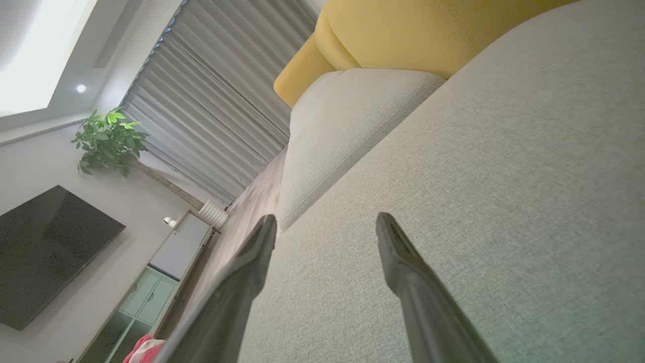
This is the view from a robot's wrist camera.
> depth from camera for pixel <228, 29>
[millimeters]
3035 millimeters
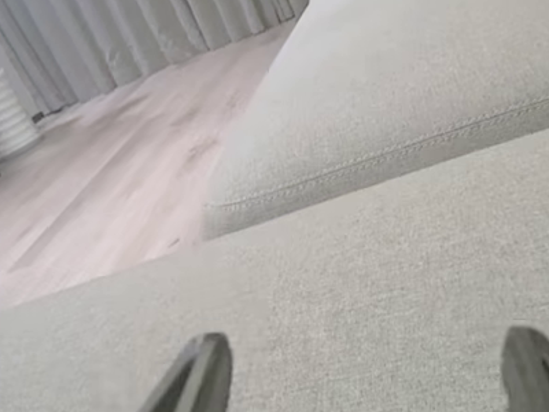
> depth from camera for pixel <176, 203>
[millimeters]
1810 millimeters
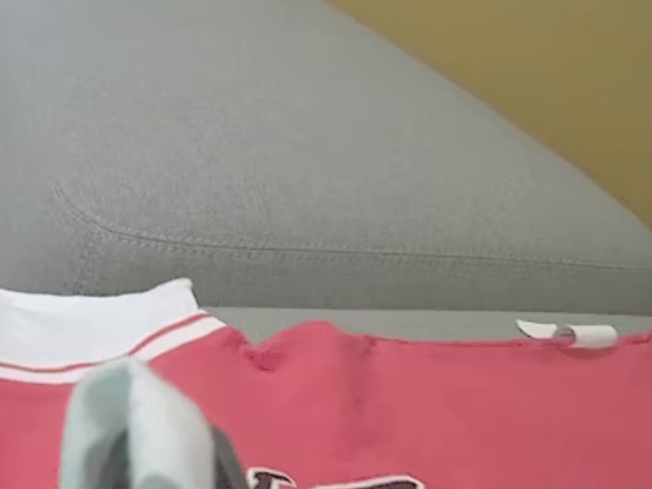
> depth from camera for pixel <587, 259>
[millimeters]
690 millimeters
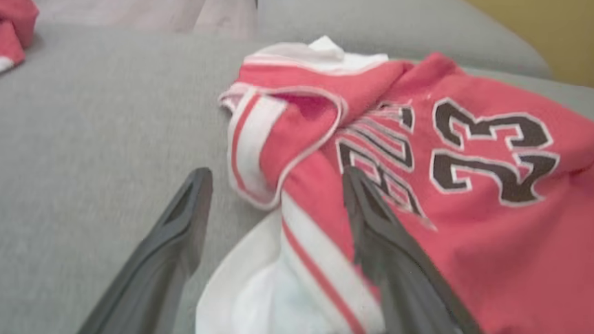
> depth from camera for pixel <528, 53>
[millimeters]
668 millimeters
